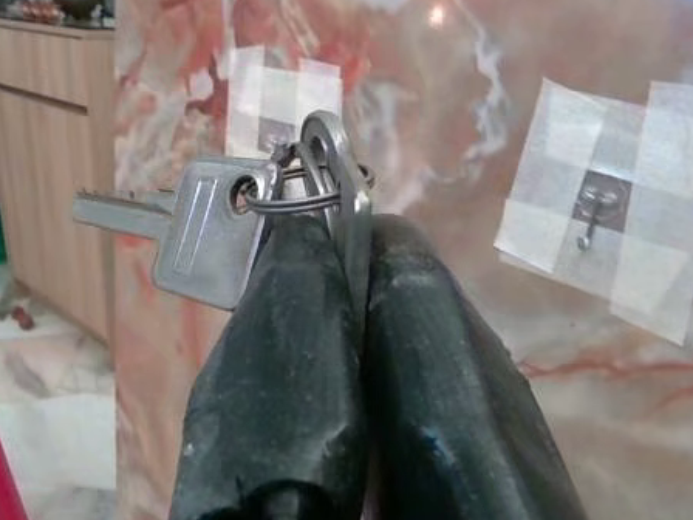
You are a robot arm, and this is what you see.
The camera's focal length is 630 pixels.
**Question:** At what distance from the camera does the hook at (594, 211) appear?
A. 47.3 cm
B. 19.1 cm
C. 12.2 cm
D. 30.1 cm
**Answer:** D. 30.1 cm

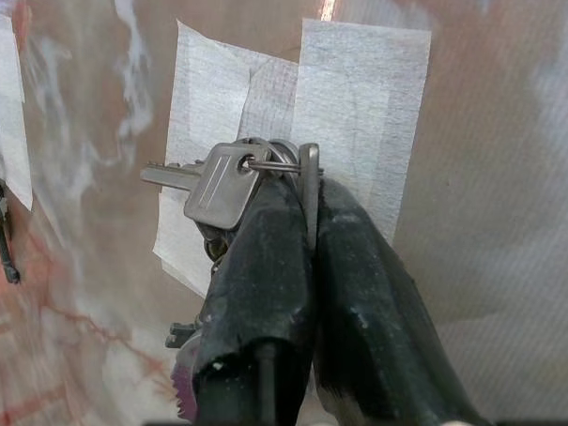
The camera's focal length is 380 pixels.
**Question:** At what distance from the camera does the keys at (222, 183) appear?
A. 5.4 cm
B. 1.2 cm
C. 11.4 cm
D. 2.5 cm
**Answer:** C. 11.4 cm

